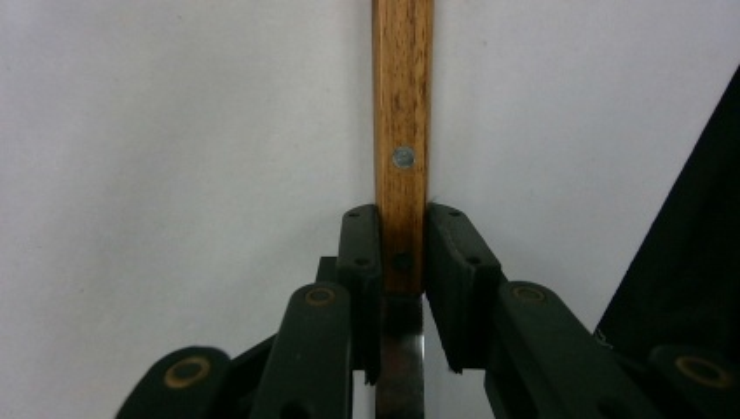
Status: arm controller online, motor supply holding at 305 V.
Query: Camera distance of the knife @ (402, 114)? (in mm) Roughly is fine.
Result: 83
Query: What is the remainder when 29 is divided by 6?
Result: The remainder is 5, because 6 times 4 is 24 and 29 minus 24 is 5.
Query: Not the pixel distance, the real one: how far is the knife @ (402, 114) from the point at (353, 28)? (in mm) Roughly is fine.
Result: 42
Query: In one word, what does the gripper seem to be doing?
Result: Grasping
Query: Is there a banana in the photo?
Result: No, there isn't.
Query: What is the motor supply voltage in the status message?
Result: 305 V
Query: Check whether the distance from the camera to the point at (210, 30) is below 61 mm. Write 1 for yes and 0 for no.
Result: 0
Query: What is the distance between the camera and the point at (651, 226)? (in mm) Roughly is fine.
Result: 120
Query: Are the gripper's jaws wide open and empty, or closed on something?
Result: Closed on something
